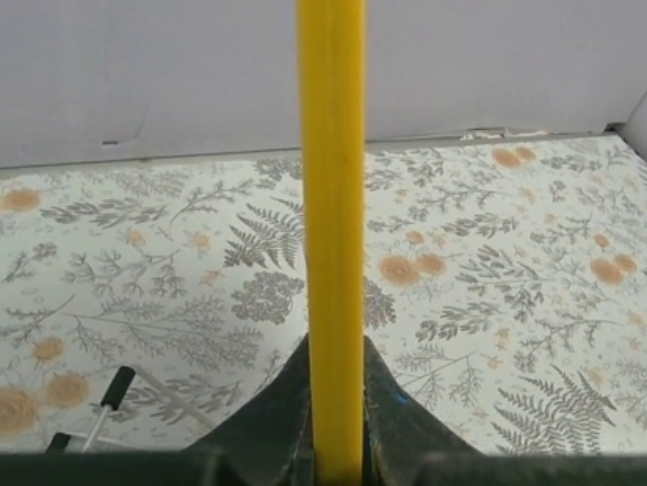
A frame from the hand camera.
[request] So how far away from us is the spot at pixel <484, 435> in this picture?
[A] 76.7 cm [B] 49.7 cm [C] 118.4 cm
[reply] [B]
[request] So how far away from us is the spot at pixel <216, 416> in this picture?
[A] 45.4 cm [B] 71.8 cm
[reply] [A]
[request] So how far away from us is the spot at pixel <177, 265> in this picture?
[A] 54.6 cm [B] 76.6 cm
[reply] [A]
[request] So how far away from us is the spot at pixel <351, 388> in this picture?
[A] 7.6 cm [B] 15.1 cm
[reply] [A]
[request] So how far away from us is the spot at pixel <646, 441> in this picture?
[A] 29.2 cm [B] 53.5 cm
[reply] [B]
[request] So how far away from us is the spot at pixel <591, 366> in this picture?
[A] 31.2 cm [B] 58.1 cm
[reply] [B]
